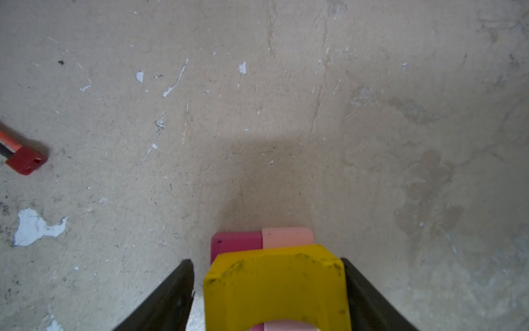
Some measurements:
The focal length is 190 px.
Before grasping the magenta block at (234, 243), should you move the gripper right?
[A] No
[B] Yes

A

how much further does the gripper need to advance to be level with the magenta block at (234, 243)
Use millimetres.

13 mm.

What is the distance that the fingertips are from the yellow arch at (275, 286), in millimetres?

14 mm.

